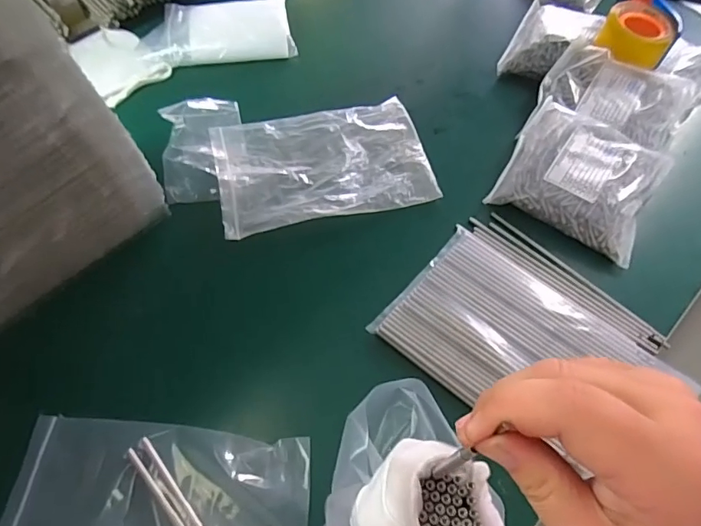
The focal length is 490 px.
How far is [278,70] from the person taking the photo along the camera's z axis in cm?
79.3

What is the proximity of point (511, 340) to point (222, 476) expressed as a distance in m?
0.341

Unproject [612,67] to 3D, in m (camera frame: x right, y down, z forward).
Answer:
(0.368, -0.275, 0.692)

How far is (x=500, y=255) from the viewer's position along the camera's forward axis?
0.621m

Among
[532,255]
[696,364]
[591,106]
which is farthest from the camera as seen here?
[696,364]

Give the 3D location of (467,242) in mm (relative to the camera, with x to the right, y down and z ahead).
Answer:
(150, -26, 629)

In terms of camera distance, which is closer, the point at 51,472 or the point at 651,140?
the point at 51,472

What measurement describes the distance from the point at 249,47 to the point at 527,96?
1.434 ft

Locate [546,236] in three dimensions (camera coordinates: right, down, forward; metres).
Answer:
(0.256, -0.035, 0.643)

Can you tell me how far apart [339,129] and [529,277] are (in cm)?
32.9

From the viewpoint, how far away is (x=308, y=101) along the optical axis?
0.779m

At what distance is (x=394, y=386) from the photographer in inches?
14.10

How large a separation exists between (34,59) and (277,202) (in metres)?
0.307

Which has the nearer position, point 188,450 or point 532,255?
point 188,450

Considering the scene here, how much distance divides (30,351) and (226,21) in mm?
567

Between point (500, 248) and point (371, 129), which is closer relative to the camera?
point (500, 248)

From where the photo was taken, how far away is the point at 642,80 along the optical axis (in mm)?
695

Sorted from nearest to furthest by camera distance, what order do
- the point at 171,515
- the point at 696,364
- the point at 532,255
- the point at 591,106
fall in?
1. the point at 171,515
2. the point at 532,255
3. the point at 591,106
4. the point at 696,364

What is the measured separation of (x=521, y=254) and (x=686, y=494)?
0.499 m

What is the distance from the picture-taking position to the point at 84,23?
0.798 metres

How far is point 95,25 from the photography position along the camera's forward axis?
805 millimetres

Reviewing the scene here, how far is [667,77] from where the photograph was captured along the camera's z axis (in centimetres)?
70.0

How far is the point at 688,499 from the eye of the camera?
0.146 meters
